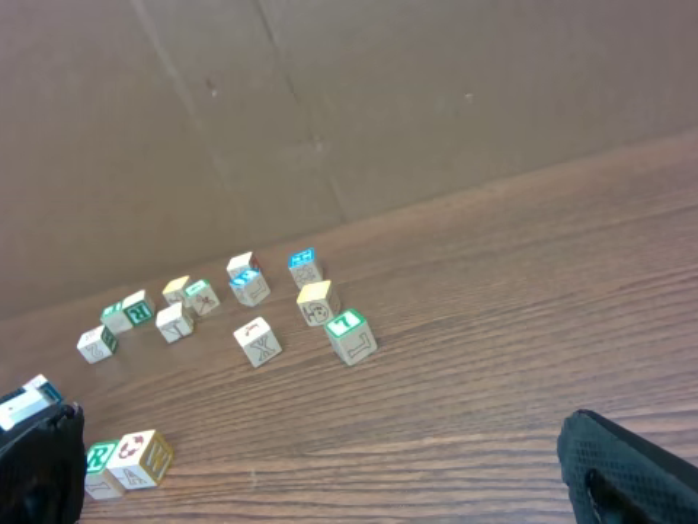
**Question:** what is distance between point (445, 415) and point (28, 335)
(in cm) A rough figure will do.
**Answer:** 72 centimetres

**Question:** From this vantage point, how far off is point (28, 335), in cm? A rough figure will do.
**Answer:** 74 centimetres

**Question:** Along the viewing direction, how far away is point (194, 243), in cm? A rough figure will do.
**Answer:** 71 centimetres

